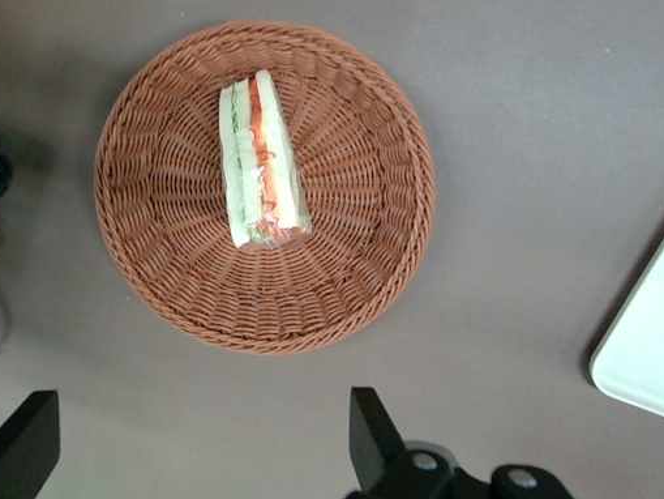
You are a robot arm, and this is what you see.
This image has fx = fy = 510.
Width across the basket, please.
290 mm
If you stretched a string from the basket at pixel (377, 265) straight to the sandwich at pixel (262, 158), how long would it be?
157 mm
Which one is more in the foreground, the sandwich or the basket?
the sandwich
